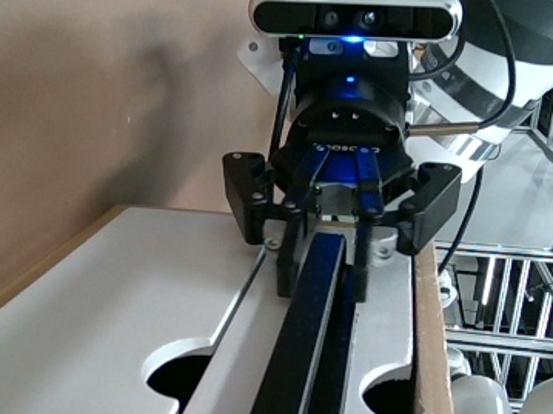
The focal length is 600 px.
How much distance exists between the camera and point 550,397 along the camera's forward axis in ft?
2.237

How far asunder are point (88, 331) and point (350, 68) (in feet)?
0.651

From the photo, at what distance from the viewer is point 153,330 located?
0.845ft

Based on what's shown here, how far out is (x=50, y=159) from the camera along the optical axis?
332 mm

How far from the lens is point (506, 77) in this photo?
0.433 metres

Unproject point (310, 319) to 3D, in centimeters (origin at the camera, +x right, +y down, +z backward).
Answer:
(1.2, 3.8, -20.1)

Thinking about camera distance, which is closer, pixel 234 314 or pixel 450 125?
pixel 234 314

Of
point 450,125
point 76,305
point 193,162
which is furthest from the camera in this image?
point 193,162

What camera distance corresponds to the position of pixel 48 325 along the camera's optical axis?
0.265m

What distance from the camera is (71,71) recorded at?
1.141 feet

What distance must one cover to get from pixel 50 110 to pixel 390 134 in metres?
0.184

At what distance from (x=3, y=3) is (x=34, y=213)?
0.102m

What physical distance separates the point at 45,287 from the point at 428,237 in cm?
19.6

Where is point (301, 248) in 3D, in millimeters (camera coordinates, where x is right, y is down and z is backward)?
(12, 20, -288)

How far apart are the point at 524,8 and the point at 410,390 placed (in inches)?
12.45

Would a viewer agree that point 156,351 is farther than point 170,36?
No

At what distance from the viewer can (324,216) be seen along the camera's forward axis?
31.1cm

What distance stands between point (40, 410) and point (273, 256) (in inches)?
5.69

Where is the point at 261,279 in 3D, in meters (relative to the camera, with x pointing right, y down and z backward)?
(-0.007, 0.036, -0.295)

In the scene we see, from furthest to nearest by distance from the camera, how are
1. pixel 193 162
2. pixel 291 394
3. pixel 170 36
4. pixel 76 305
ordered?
1. pixel 193 162
2. pixel 170 36
3. pixel 76 305
4. pixel 291 394

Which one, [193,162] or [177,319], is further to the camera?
[193,162]

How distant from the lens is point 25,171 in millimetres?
310

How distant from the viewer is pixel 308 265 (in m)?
0.238
